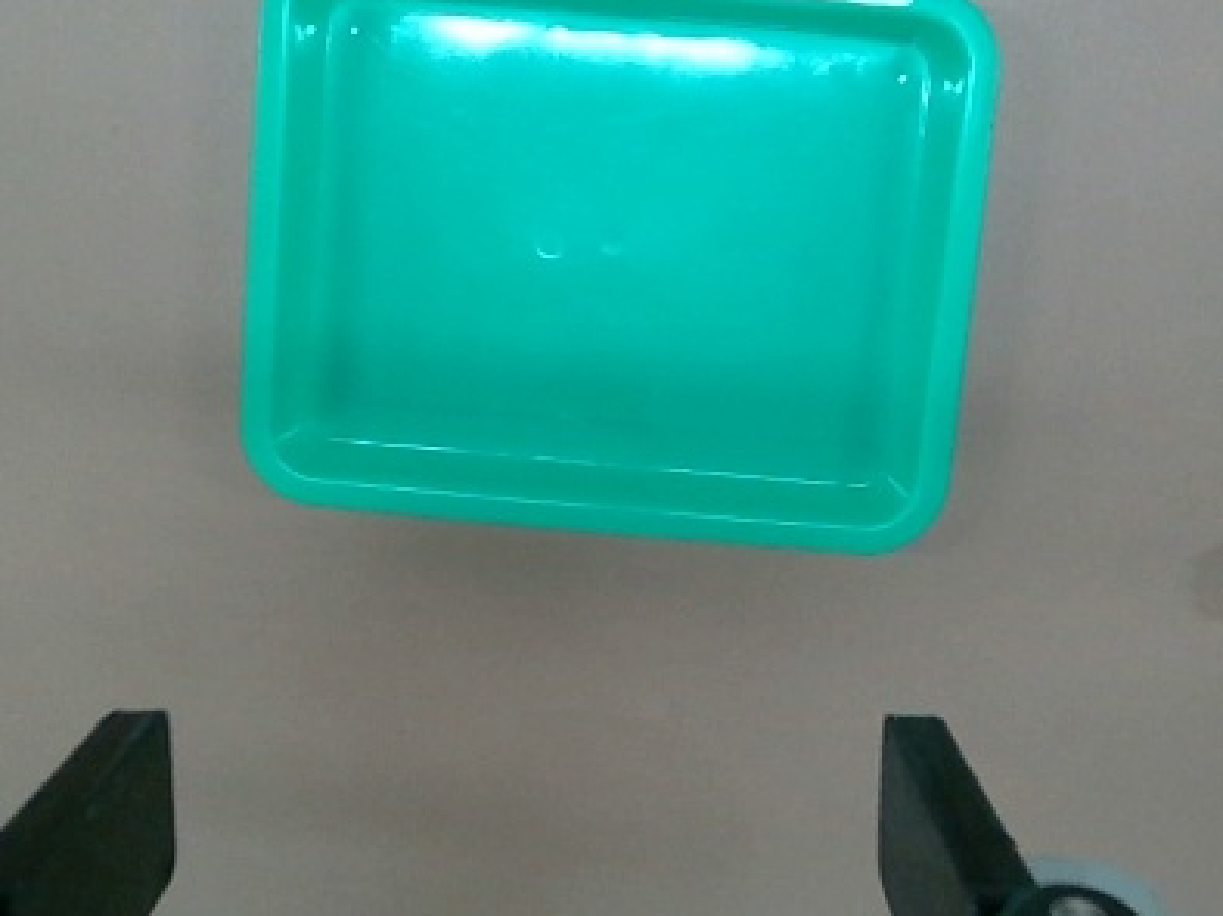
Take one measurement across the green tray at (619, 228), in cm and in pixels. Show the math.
Real size ≈ 32.9 cm
Edge pixels: (253, 214), (973, 274)
Apparent size = √((973 - 253)² + (274 - 214)²) = 722 px
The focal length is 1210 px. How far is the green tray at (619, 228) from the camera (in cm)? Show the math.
Distance from the camera = focal length × real size / apparent size = 1210 × 32.9 / 722 = 55.1 cm
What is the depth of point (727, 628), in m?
0.599
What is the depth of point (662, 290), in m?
0.579
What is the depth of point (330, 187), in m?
0.575
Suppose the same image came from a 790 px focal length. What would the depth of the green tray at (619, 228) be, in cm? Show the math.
Distance from the camera = focal length × real size / apparent size = 790 × 32.9 / 722 = 36.0 cm
